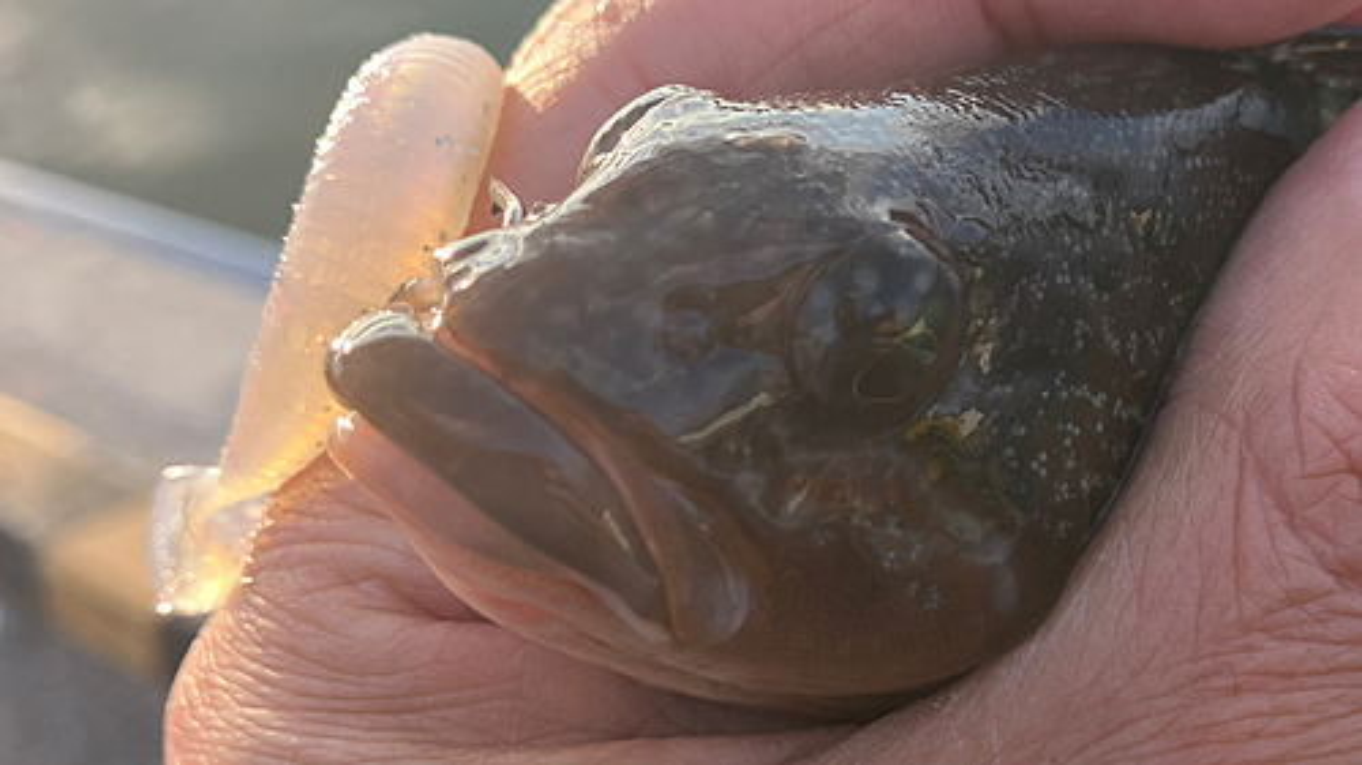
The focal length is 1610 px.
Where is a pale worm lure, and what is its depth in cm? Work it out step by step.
Location: (325, 287)
Endpoints: (167, 608), (461, 42)
Span in pixels = √((461 − 167)² + (608 − 42)²) = 638 px
Real span ≈ 4.8 cm
Depth = focal length × real span ÷ span in pixels = 1610 × 4.8 ÷ 638 = 12.1 cm
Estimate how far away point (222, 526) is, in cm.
13.4
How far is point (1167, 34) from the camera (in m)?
0.11
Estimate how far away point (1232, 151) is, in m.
0.10
